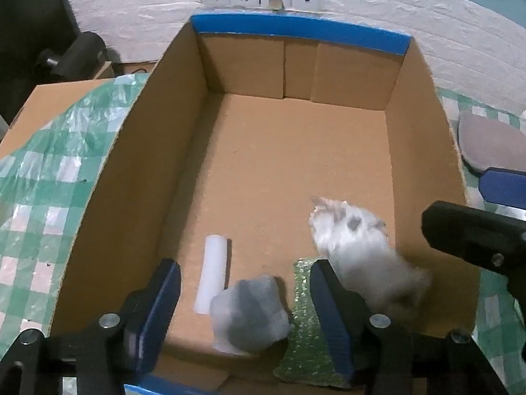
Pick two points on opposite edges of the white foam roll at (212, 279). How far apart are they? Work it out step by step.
Actual size ≈ 6.6 cm
Edges: (207, 314), (220, 235)
Size in pixels = sqrt((220 - 207)^2 + (314 - 235)^2) = 80 px
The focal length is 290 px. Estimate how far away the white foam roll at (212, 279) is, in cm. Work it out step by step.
Distance from the camera = focal length * actual size / size in pixels = 290 * 6.6 / 80 = 23.9 cm
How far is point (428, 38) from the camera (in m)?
0.620
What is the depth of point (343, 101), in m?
0.310
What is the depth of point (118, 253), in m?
0.190
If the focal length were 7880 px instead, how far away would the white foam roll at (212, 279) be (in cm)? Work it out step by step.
Distance from the camera = focal length * actual size / size in pixels = 7880 * 6.6 / 80 = 650.1 cm
